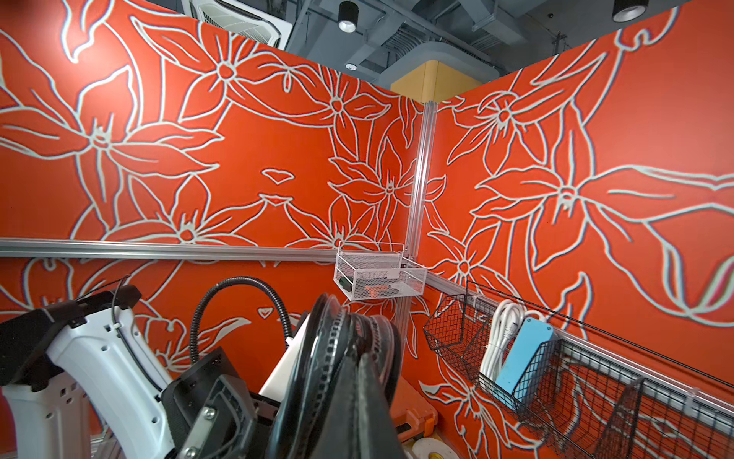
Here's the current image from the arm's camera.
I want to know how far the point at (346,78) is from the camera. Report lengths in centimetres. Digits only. 75.6
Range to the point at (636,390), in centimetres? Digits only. 39.9
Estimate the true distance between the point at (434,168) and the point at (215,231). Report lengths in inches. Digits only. 27.1
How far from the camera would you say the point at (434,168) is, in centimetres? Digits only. 87.3
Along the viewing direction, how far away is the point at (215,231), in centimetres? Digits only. 65.5
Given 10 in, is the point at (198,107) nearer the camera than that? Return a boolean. false
